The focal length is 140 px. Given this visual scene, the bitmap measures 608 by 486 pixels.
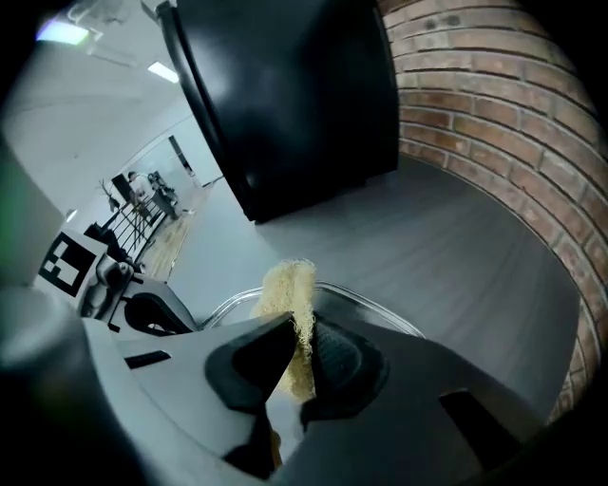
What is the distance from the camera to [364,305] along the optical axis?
0.480 ft

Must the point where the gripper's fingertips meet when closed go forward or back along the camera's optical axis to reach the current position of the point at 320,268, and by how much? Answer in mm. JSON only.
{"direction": "forward", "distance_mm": 93}

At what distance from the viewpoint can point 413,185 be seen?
287 millimetres

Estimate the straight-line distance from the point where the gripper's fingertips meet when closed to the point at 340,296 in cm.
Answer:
7.7

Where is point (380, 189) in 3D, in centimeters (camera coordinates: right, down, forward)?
(18.0, -11.9, 30.2)

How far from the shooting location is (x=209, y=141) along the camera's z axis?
0.606ft

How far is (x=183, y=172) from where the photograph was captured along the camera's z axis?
3.020m

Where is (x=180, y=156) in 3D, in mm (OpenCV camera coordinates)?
(-3305, -2263, 2811)

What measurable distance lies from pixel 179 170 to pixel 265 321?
4721mm

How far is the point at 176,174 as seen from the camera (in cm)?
284.2

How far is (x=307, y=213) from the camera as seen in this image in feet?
0.987

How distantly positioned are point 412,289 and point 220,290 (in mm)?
274

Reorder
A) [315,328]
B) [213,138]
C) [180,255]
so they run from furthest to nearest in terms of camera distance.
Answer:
[180,255], [213,138], [315,328]

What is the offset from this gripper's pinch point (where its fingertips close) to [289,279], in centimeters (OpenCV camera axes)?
(-0.5, -1.9, 1.7)

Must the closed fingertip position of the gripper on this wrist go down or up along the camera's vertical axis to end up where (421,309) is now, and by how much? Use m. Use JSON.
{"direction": "down", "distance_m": 0.025}

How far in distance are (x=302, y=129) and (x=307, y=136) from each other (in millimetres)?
14

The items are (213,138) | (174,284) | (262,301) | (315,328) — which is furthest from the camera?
(174,284)

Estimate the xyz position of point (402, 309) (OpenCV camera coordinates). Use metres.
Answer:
(0.110, 0.077, 0.131)

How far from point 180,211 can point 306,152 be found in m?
4.092

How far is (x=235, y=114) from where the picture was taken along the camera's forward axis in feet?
0.549

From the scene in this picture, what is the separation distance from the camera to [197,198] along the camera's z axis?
3.078m

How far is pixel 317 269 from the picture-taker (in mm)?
199

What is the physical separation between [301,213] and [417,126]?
1.620 ft

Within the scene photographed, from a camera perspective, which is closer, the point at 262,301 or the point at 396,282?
the point at 262,301

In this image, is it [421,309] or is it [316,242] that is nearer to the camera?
[421,309]

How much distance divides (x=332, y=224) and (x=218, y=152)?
23.5 cm

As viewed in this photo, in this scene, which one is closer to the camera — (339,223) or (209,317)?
(209,317)
